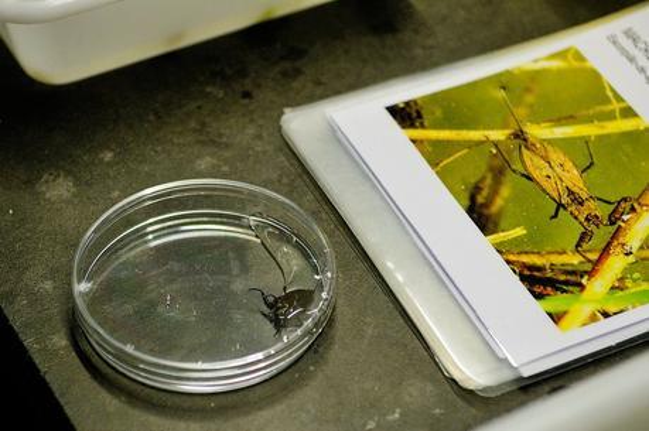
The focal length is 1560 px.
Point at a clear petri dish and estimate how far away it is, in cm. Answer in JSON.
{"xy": [202, 284], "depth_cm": 53.8}
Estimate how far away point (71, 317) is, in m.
0.528
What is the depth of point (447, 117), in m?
0.586
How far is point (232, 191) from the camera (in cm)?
56.7
